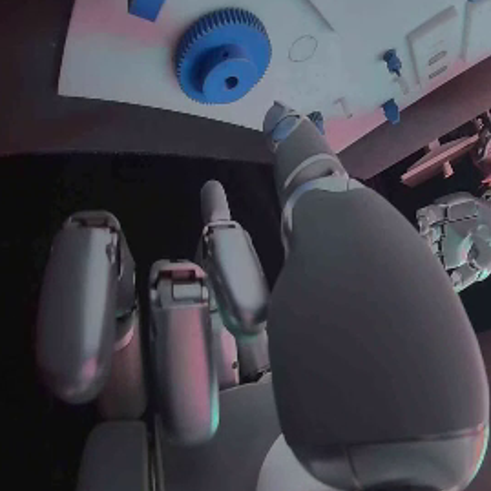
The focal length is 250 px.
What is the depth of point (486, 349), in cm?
168.3
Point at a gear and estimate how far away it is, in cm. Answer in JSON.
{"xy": [223, 55], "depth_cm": 12.2}
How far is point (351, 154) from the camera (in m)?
0.469
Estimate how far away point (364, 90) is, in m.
0.253
